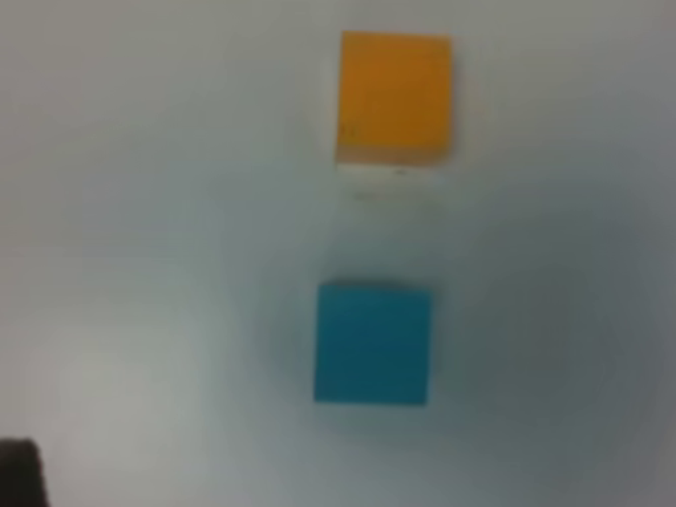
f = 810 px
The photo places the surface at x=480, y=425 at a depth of 0.32 m.
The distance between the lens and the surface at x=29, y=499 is 0.11 m.
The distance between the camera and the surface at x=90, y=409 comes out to 0.31 m.
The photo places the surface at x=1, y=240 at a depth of 0.31 m.
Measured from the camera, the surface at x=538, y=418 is 0.32 m away.
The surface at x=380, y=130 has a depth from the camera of 0.29 m.
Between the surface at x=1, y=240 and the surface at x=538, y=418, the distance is 0.22 m.
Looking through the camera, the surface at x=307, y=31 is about 0.33 m away.
